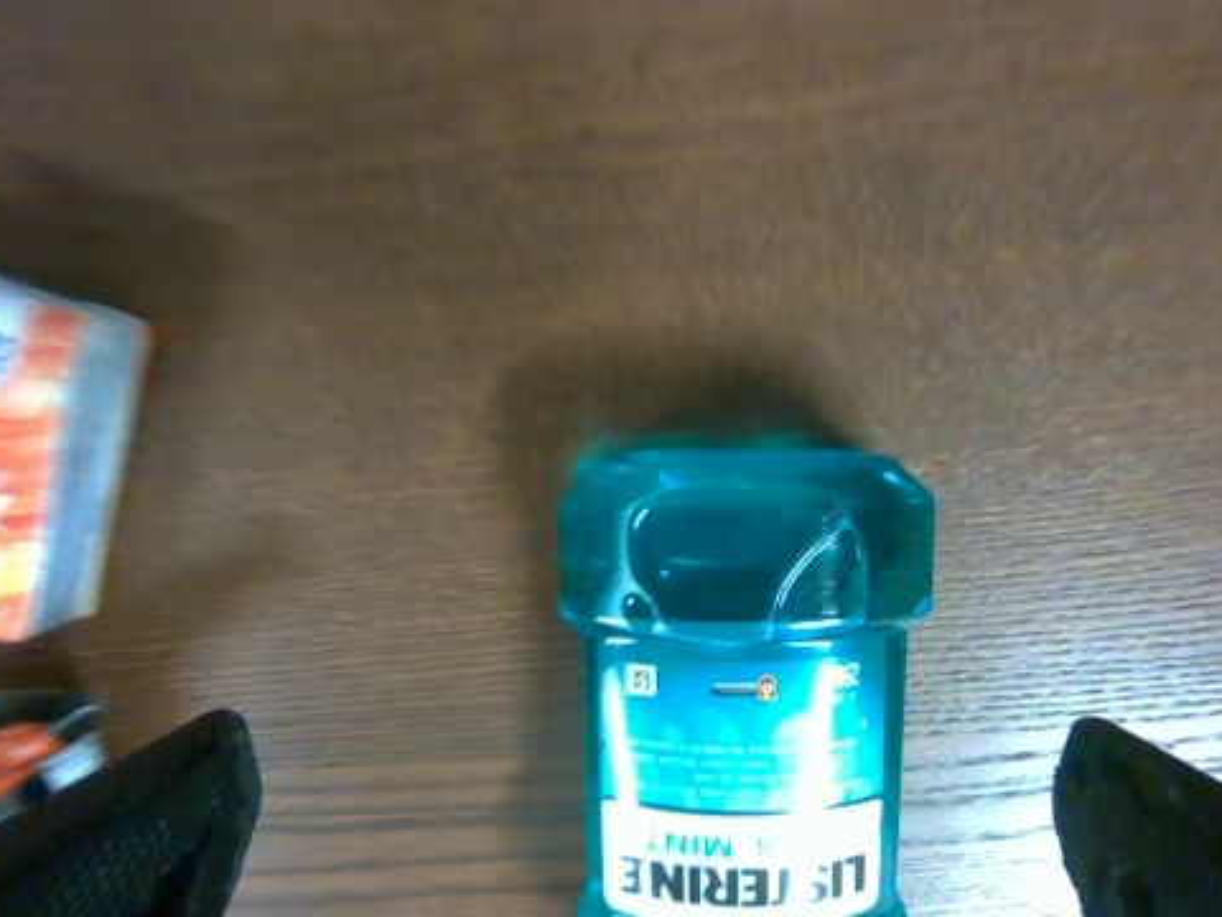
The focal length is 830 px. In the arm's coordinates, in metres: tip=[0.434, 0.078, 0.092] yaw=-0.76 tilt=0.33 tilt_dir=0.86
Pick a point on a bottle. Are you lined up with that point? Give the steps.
Bottle: at (742, 551)
Spot straight below the gripper: (658, 604)
Offset right in the image: about 0.016 m
Offset up in the image: about 0.011 m
Image right, in the arm's axes = (cos(yaw), sin(yaw)) = (cos(-0.76), sin(-0.76)) = (0.725, -0.689)
Image up, in the arm's axes = (-sin(yaw), cos(yaw)) = (0.689, 0.725)
Move = offset right * image right + offset up * image up = 0.016 * (0.725, -0.689) + 0.011 * (0.689, 0.725) = (0.019, -0.003) m
New position = tip + move = (0.434, 0.078) + (0.019, -0.003) = (0.453, 0.075) m
Distance to move = sqrt(0.019^2 + (-0.003)^2) = 0.019 m
Lined up (within 0.02 m)? 0.019 < 0.02, so yes
